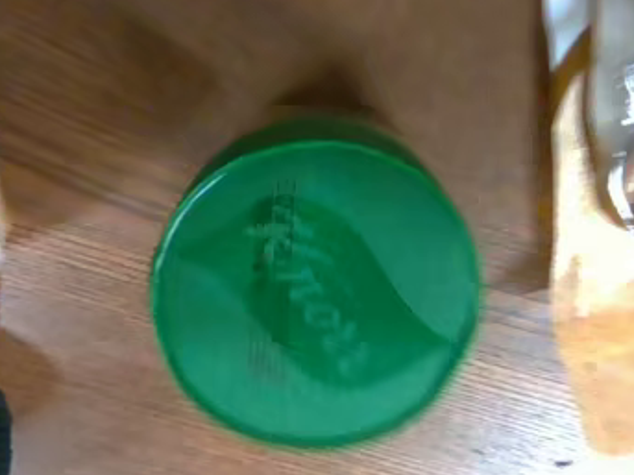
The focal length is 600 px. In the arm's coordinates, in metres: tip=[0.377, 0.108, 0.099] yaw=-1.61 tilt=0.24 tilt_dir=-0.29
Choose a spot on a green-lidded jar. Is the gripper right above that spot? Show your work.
Green-lidded jar: pixel (317, 274)
Where the gripper would land: (349, 343)
Error right in the image ≈ -0.007 m
Error up in the image ≈ 0.015 m
Image right, in the arm's axes = (cos(yaw), sin(yaw)) = (cos(-1.61), sin(-1.61)) = (-0.039, -0.999)
Image up, in the arm's axes = (-sin(yaw), cos(yaw)) = (0.999, -0.039)
Move = error right × image right + error up × image up = -0.007 × (-0.039, -0.999) + 0.015 × (0.999, -0.039) = (0.015, 0.006) m
Goal = tip + move = (0.377, 0.108) + (0.015, 0.006) = (0.392, 0.114) m
Length of the move = √(0.015² + 0.006²) = 0.016 m
Lined up (within 0.02 m)? 0.016 < 0.02, so yes
